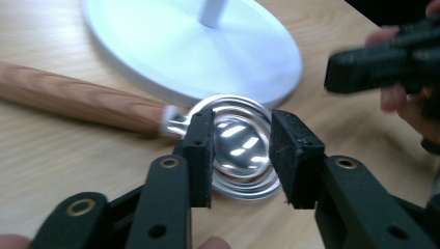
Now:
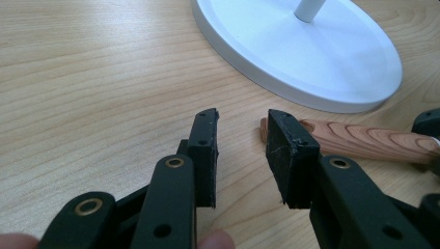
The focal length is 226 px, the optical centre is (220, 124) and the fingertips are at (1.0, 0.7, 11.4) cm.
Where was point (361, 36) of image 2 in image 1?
[266, 39]
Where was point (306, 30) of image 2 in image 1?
[210, 36]
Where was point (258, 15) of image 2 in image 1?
[159, 22]
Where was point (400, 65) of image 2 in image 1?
[300, 65]
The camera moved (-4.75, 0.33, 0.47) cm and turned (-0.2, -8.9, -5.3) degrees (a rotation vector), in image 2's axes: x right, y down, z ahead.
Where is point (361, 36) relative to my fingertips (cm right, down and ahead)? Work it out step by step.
In image 1: (266, 39)
Lens distortion: small
With the camera's turn undone = (266, 39) rotated by (0.2, 8.9, 5.3) degrees = (312, 40)
Shift in x = 312 - 361 = -49 px
Pixels from centre = 312 - 220 = 92 px
Depth = (focal length × move right - pixels from centre × move ahead) / shift = (226 × (-4.75) - 92 × 0.47) / (-49) = (-1073.5 - 43.24) / (-49) = -1116.74 / (-49) = 22.8 cm
Right of the camera ≈ 14.5 cm
Down from the camera ≈ -8.9 cm
From the fingertips = (right, down, depth) - fingertips = (14.5, -8.9, 22.8) - (1.0, 0.7, 11.4) = (13.5, -9.6, 11.4) cm
Would closing now pinch that exact spot? no
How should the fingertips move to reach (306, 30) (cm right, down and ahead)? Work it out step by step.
In image 1: (210, 36)
Lens distortion: small
With the camera's turn undone = (210, 36) rotated by (0.2, 8.9, 5.3) degrees = (253, 35)
Shift in x = 253 - 306 = -53 px
Pixels from centre = 253 - 220 = 33 px
Depth = (focal length × move right - pixels from centre × move ahead) / shift = (226 × (-4.75) - 33 × 0.47) / (-53) = (-1073.5 - 15.51) / (-53) = -1089.01 / (-53) = 20.5 cm
Right of the camera ≈ 8.0 cm
Down from the camera ≈ -8.6 cm
From the fingertips = (right, down, depth) - fingertips = (8.0, -8.6, 20.5) - (1.0, 0.7, 11.4) = (7.0, -9.3, 9.1) cm
Would closing now pinch that exact spot? no
